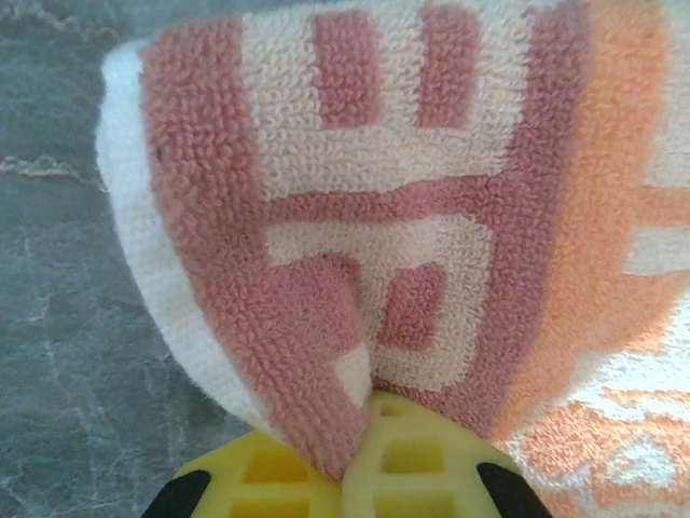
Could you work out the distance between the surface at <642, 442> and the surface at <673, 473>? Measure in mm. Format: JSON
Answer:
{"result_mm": 11}
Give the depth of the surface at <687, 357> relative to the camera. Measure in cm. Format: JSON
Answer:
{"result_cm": 9.6}
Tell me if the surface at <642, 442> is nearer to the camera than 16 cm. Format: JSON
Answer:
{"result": true}
